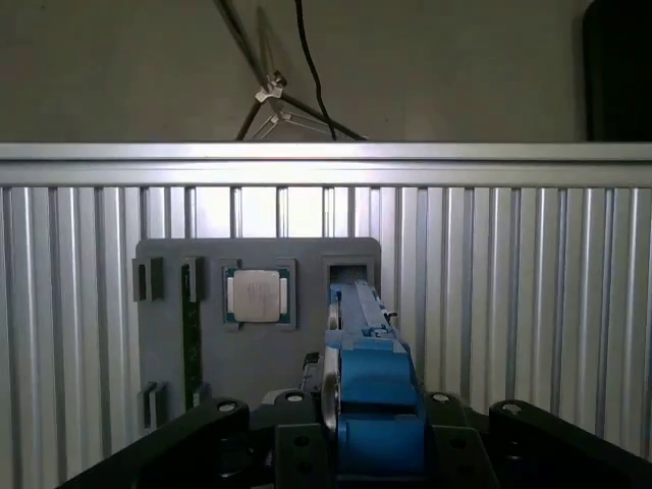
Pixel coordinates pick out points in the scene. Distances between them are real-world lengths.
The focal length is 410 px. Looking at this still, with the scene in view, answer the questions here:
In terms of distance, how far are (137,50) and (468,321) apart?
1239mm

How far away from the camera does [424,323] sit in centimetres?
34.6

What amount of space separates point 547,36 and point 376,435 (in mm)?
1383

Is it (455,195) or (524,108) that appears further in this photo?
(524,108)

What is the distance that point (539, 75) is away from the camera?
1.143 m

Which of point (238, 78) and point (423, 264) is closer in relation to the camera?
point (423, 264)

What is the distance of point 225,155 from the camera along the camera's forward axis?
0.343 meters

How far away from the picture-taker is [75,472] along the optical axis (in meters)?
0.353

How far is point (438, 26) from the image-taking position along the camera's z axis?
1146mm

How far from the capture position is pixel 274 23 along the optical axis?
1144mm

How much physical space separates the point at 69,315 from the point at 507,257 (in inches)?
15.07

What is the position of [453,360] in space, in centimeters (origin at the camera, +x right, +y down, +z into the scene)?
(11.1, 9.5, 34.7)

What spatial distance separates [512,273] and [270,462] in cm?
30.3

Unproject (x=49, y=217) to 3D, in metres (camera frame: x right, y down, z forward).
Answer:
(-0.240, -0.029, 0.347)

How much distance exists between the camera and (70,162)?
34.5 cm

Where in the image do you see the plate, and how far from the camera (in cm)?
[305,274], 33.7 cm

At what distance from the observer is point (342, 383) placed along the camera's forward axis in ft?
0.369

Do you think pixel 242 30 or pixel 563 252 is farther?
pixel 242 30
